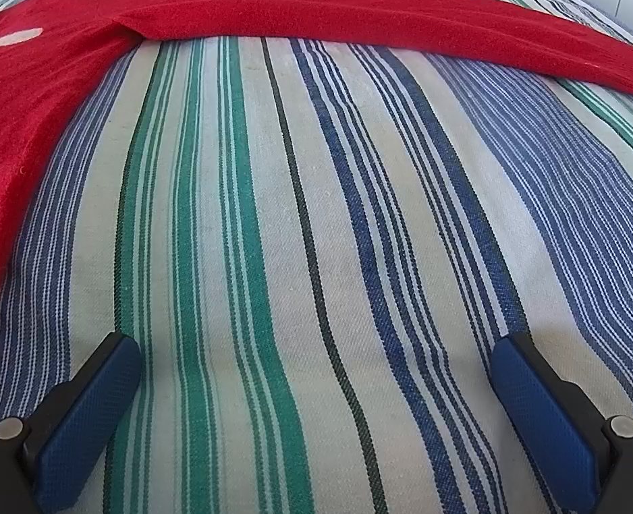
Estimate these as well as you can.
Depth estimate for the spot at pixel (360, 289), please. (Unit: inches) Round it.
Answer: 4 inches
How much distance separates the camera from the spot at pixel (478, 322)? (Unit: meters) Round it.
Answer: 0.10 meters
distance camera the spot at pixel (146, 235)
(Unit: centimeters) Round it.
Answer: 12 centimeters
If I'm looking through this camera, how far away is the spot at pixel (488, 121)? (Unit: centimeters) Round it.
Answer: 15 centimeters
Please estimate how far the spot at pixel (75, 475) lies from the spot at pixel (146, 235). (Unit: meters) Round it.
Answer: 0.07 meters
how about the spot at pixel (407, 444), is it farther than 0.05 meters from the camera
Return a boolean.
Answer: true
